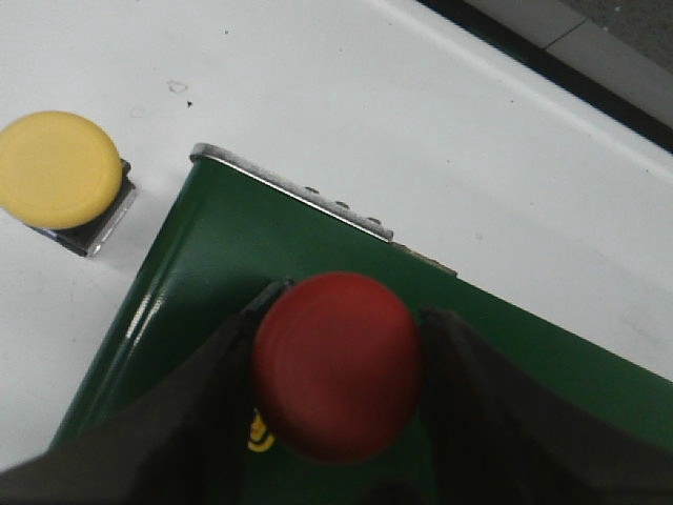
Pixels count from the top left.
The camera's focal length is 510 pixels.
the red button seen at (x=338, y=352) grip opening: 36 millimeters
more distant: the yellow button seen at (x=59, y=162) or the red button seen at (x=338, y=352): The yellow button
